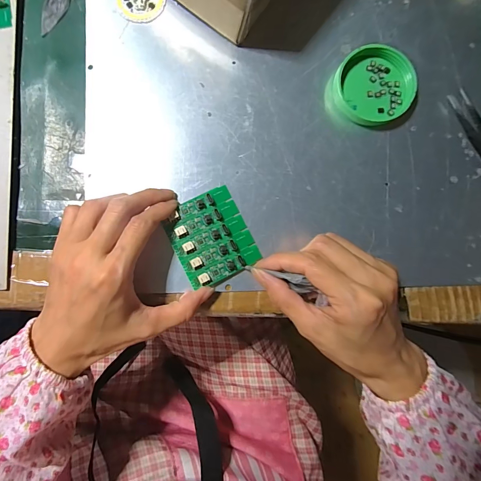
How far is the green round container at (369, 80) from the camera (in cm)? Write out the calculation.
Endpoints: (331, 85), (418, 85)
Real size ≈ 7.2 cm
Size in pixels = 418 - 331 = 87 px
Focal length ≈ 320 px
Depth = focal length · real size / size in pixels = 320 · 7.2 / 87 = 26.5 cm
